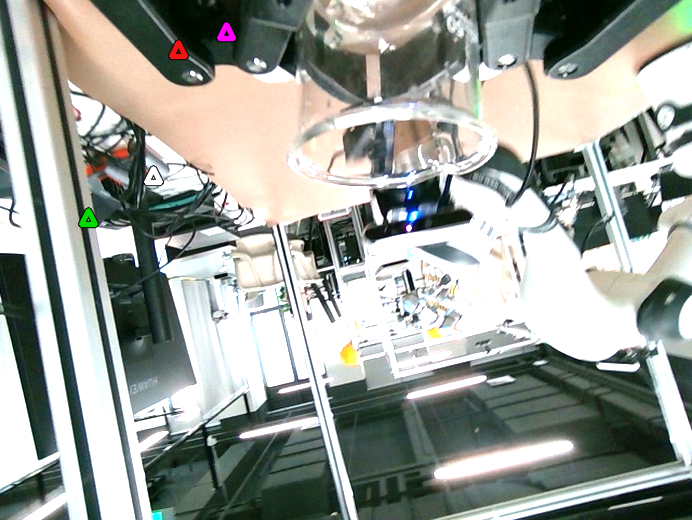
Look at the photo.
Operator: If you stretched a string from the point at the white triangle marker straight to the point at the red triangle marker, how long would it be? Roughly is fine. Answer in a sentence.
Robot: A string stretched from the point at the white triangle marker to the point at the red triangle marker would measure 0.75 m.
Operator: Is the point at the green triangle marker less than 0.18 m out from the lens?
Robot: No
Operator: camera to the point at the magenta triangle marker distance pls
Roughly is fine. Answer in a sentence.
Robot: The depth of the point at the magenta triangle marker is 0.10 m.
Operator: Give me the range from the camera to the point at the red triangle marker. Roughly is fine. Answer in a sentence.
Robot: Measured from the camera, the point at the red triangle marker is 0.10 m away.
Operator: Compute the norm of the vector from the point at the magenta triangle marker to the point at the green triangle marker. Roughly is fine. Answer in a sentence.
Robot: The vector from the point at the magenta triangle marker to the point at the green triangle marker has a length of 0.31 m.
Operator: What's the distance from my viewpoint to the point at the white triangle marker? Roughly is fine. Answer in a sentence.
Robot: The camera is separated from the point at the white triangle marker by 0.77 m.
